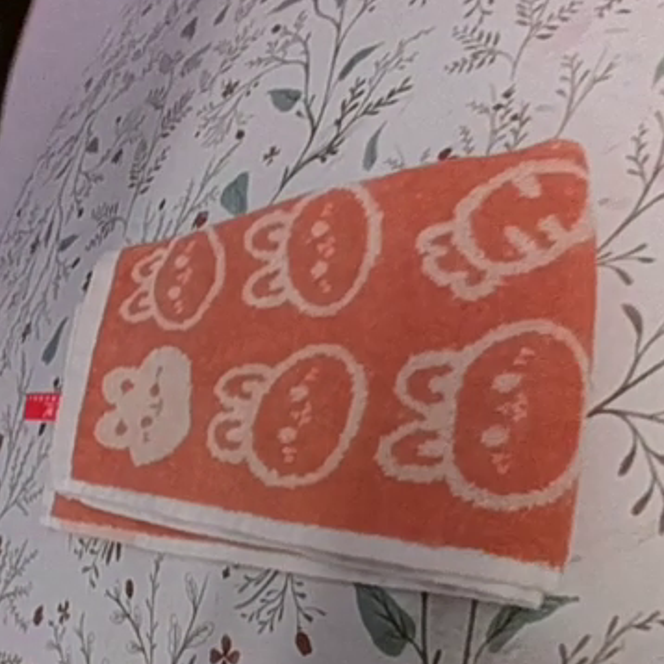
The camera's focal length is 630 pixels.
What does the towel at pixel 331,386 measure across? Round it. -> 5 in
